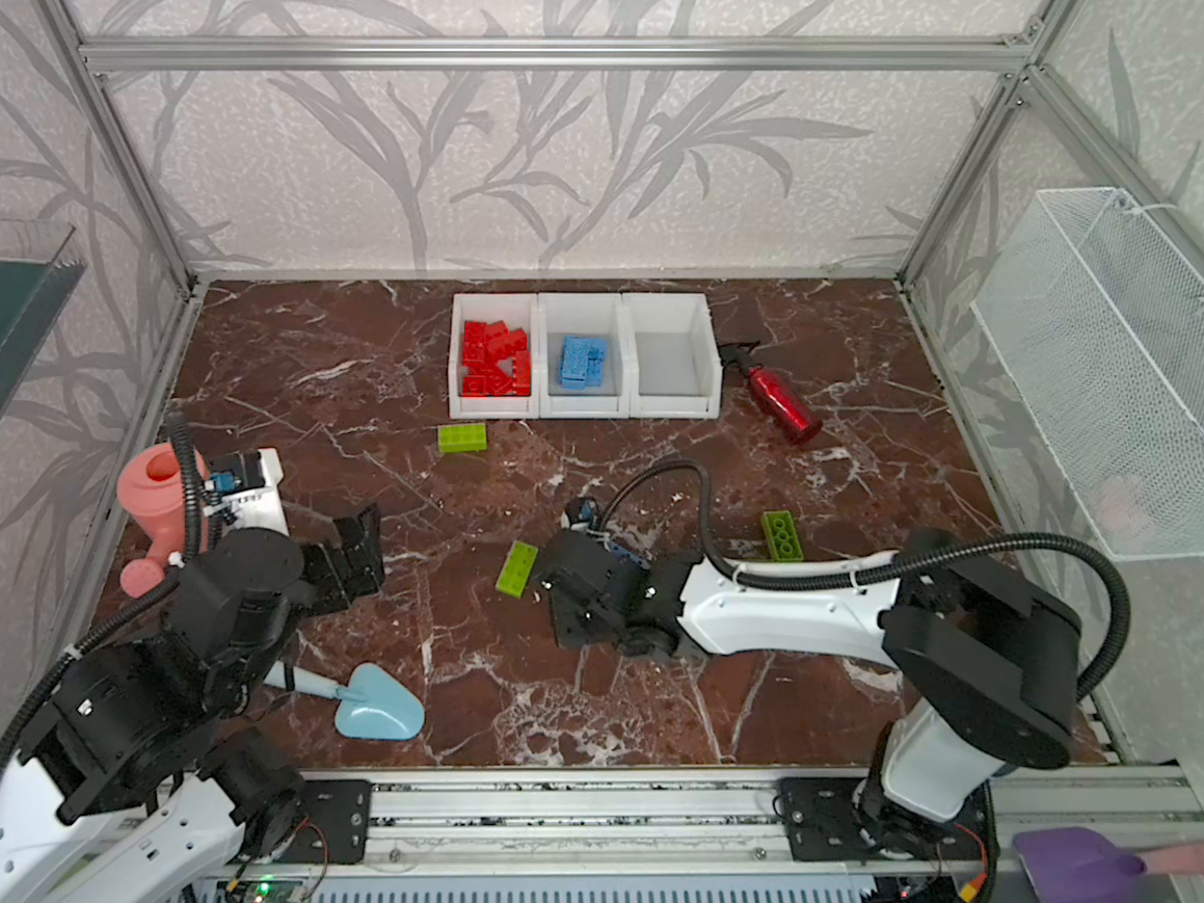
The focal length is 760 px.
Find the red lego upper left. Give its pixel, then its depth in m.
(500, 367), 1.093 m
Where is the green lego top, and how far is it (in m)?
(452, 440), 1.018 m
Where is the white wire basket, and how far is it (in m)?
(1134, 418), 0.809 m
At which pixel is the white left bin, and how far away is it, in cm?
(510, 309), 110.6 cm
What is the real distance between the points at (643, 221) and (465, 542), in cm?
57.2
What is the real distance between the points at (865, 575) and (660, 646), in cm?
18.9
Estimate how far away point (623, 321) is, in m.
1.07
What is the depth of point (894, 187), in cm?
115.6
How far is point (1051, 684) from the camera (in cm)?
45.3
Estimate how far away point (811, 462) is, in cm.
102.0
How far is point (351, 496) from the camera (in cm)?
98.6
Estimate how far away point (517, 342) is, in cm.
110.7
